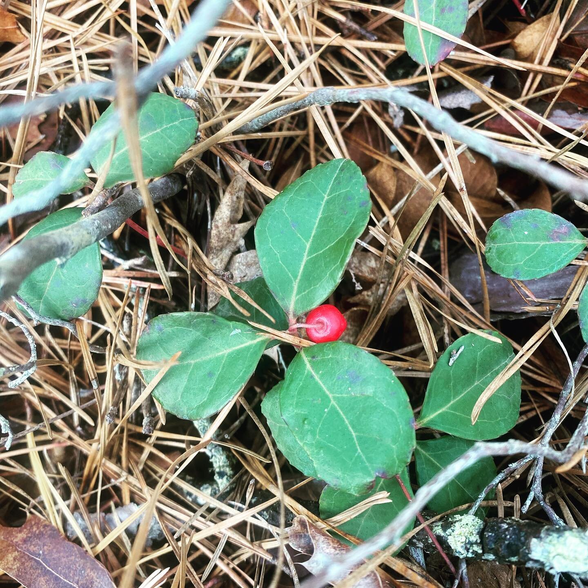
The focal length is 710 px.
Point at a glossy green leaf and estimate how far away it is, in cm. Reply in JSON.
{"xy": [311, 233], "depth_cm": 15.1}
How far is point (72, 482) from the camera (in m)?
0.18
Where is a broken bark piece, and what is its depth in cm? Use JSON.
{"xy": [504, 286], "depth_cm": 17.9}
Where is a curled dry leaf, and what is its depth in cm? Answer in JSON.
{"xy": [228, 226], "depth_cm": 17.9}
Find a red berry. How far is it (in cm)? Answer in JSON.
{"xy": [325, 324], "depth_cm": 15.1}
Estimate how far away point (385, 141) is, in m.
0.19
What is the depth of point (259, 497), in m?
0.17
